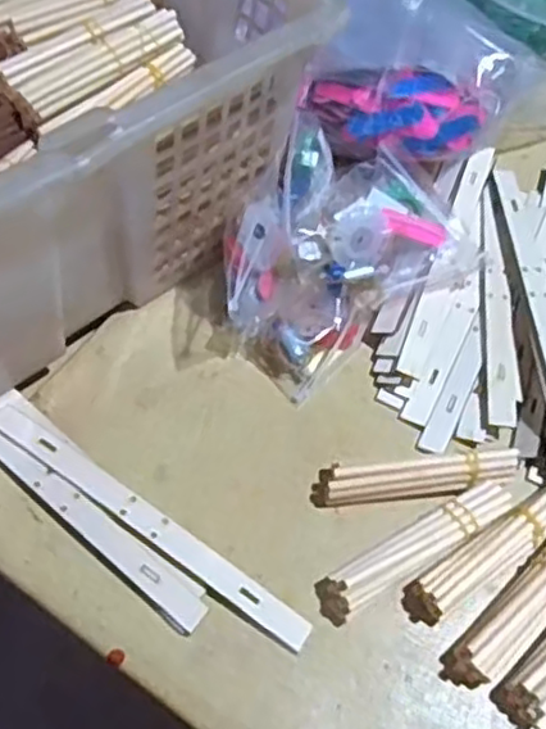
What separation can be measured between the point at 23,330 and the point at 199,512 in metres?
0.133

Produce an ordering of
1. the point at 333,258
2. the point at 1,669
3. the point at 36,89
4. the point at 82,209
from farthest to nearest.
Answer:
the point at 1,669 → the point at 333,258 → the point at 36,89 → the point at 82,209

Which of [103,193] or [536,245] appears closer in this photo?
[103,193]

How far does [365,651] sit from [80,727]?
0.703 metres

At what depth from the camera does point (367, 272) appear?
45.9 centimetres

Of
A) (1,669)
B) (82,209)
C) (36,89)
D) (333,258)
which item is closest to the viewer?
(82,209)

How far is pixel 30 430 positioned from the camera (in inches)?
16.62

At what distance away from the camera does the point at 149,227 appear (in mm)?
407

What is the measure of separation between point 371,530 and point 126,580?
0.419 ft

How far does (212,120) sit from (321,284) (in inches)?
5.21

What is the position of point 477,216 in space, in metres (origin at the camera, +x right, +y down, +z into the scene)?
(0.134, -0.097, 0.515)

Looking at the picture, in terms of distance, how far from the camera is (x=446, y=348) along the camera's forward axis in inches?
18.77

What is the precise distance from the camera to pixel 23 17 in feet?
1.382

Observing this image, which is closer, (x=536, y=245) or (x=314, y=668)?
(x=314, y=668)

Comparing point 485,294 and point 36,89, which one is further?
point 485,294

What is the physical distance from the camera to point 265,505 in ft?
1.396

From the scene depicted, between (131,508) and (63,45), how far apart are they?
251 mm

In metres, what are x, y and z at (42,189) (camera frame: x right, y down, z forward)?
(-0.091, -0.069, 0.304)

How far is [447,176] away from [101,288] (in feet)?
0.832

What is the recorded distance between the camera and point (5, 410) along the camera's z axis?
0.430 metres

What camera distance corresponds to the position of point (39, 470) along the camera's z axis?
41.3 cm

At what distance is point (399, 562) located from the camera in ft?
1.307

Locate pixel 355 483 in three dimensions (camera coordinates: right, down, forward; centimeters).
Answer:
(4.3, 6.1, 41.7)
